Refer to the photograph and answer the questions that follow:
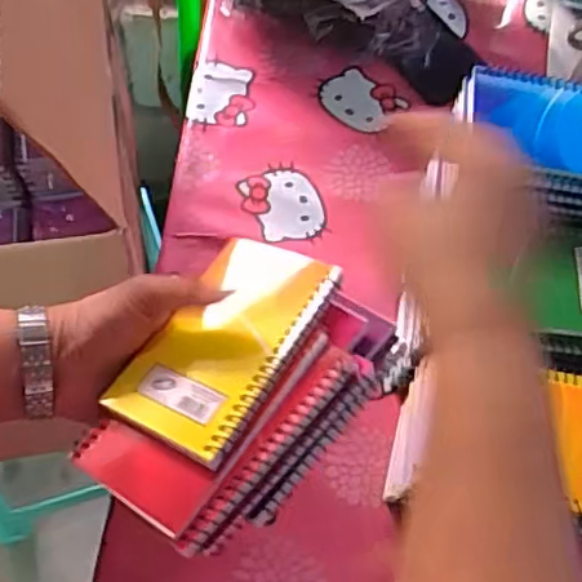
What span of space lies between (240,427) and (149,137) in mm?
915

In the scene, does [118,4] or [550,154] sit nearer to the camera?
[550,154]

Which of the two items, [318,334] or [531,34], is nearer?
[318,334]

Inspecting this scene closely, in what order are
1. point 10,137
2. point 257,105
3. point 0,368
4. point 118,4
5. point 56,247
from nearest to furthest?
point 0,368 → point 56,247 → point 10,137 → point 257,105 → point 118,4

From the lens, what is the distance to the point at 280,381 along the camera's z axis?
1.287 feet

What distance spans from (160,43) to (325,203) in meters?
0.502

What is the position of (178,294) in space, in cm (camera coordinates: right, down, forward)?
(-6.1, 0.2, 40.3)

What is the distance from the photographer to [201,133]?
717mm

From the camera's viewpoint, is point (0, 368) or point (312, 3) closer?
point (0, 368)

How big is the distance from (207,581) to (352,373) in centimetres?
24.8

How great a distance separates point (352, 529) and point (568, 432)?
183mm

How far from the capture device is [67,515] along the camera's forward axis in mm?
1273

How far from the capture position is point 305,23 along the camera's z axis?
2.340ft

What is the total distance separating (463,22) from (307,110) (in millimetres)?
207

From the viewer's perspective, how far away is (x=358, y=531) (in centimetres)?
56.9

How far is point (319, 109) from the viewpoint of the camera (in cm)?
73.6

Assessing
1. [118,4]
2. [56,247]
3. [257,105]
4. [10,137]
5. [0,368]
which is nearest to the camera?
[0,368]

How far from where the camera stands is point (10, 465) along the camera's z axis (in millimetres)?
1280

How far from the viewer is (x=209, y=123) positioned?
721mm

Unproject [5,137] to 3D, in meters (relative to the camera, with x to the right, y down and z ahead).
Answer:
(-0.250, -0.135, 0.645)

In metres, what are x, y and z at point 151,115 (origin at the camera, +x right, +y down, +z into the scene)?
(-0.227, -0.286, 1.199)

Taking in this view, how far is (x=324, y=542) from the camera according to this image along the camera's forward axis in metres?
0.567

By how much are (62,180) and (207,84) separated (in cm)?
17.6
